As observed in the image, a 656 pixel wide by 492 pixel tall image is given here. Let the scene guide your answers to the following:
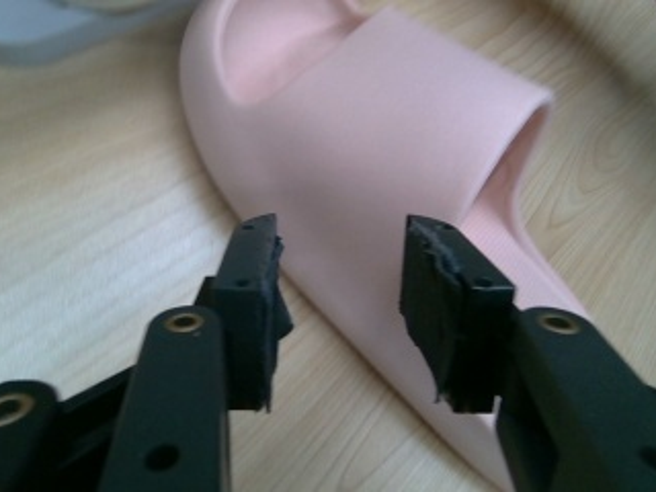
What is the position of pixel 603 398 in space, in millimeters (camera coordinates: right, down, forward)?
(36, 20, 60)

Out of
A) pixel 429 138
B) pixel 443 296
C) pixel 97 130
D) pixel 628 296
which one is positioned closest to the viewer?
pixel 443 296

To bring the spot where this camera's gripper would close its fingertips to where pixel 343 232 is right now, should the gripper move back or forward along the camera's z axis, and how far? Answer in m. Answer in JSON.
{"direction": "forward", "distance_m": 0.034}

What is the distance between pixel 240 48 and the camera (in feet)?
0.57

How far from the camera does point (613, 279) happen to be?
267mm

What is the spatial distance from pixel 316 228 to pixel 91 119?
0.326 feet

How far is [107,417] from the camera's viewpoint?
0.07 meters

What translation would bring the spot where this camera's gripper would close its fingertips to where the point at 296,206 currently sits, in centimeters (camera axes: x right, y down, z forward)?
(-1.3, -2.0, 4.1)

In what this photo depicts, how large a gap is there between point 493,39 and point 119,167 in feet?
0.86

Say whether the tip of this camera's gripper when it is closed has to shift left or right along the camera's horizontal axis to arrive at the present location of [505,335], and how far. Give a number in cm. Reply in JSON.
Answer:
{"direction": "right", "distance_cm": 2.9}

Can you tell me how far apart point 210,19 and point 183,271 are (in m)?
0.09

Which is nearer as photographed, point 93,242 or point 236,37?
point 93,242

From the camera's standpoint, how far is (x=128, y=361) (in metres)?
0.14

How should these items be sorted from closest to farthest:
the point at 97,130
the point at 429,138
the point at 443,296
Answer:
the point at 443,296, the point at 429,138, the point at 97,130

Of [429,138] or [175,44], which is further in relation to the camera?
[175,44]

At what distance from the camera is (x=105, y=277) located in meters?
0.15

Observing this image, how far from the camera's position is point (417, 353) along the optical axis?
15.9cm

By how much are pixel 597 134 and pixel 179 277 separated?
302 millimetres

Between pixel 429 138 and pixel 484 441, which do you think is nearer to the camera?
pixel 429 138

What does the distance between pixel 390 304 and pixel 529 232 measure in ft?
0.45

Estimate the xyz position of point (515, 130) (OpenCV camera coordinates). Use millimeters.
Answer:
(55, -34, 135)

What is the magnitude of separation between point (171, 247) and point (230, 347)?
0.10 metres

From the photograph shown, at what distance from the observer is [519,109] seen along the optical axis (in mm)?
139

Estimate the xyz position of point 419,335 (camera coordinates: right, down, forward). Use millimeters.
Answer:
(19, 19, 97)

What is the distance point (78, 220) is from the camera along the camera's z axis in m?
0.15

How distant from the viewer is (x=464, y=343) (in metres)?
0.08

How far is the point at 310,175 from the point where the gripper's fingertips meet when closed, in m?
0.05
